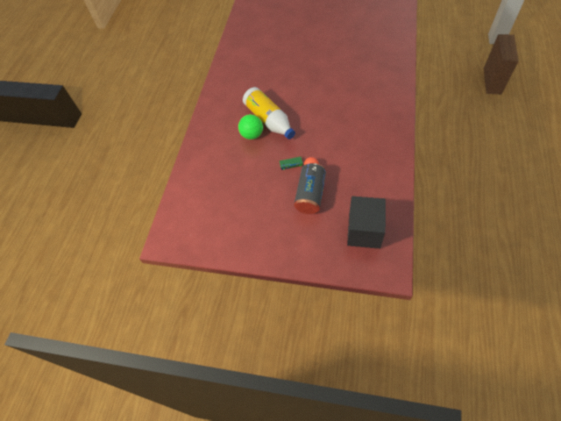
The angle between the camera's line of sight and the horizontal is 59°.
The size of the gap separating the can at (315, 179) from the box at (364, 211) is 7 centimeters.
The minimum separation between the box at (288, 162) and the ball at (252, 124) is 10 centimeters.
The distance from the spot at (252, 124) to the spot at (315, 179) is 26 centimeters.
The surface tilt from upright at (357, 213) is 90°.
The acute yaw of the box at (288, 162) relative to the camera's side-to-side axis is 12°.
